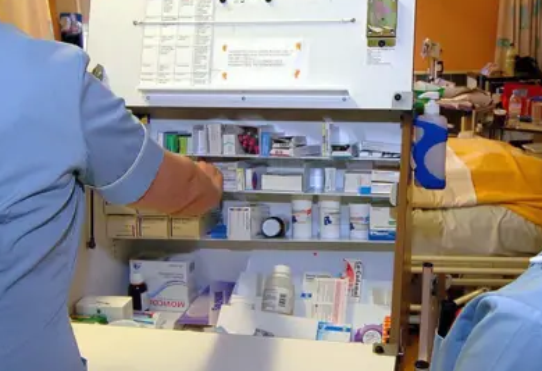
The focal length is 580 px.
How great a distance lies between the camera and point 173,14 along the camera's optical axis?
143 centimetres

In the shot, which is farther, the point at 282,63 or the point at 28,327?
the point at 282,63

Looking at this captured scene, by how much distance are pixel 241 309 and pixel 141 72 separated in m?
0.67

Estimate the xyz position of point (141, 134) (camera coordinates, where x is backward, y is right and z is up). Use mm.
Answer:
(-914, -201, 81)

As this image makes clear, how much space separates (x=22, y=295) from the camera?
794 mm

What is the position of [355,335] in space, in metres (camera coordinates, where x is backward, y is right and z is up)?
(-1.52, 0.22, -0.39)

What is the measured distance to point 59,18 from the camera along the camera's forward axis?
4.62 metres

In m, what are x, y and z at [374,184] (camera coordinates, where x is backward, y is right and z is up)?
(-1.49, 0.27, 0.00)

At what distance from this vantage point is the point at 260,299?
1.66 meters

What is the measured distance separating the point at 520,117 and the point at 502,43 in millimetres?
1158

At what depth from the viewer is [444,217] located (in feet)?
7.46

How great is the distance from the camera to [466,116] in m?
3.54

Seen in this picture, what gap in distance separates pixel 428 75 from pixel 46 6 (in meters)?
2.23

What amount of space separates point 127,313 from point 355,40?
0.92 meters

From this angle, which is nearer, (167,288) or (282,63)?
(282,63)

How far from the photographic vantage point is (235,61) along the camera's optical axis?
1386mm

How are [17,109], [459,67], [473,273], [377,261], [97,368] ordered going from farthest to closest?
[459,67]
[473,273]
[377,261]
[97,368]
[17,109]

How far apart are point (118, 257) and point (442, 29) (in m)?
3.86

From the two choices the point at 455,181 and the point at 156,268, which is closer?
the point at 156,268

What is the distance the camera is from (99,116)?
2.74 feet

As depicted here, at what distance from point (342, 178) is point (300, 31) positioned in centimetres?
41

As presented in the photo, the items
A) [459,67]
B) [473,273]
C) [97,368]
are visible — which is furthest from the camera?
[459,67]

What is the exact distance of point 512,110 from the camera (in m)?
3.55
